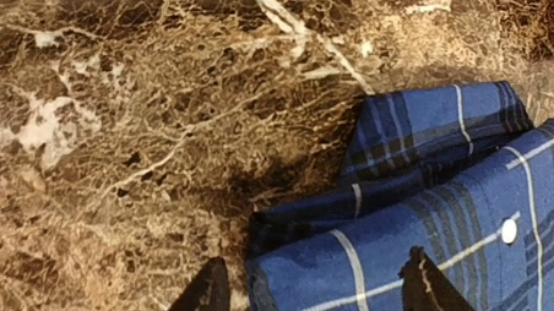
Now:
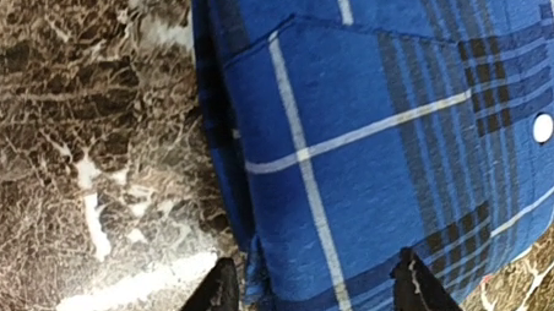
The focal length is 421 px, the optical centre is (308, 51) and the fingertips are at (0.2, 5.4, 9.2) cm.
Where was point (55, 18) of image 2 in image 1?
[157, 296]
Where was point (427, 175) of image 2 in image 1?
out of view
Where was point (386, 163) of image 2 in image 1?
out of view
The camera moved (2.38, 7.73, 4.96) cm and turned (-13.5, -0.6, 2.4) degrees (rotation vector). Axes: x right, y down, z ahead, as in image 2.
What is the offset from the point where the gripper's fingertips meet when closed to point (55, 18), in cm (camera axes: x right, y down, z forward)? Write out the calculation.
In image 1: (157, 296)
Lens distortion: too large to triangulate
Estimated depth ≈ 11.8 cm
Right of the camera ≈ -8.1 cm
Down from the camera ≈ -1.1 cm
Offset = (right, down, depth) - fingertips = (-8.1, -1.1, 11.8) - (0.2, 5.4, 9.2) = (-8.3, -6.5, 2.6) cm
Between the fingers? no
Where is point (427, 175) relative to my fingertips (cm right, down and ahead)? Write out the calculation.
In image 1: out of view, so can't triangulate
Estimated depth ≈ 13.9 cm
Right of the camera ≈ 4.2 cm
Down from the camera ≈ 4.3 cm
Offset = (right, down, depth) - fingertips = (4.2, 4.3, 13.9) - (0.2, 5.4, 9.2) = (4.0, -1.1, 4.7) cm
Between the fingers? no
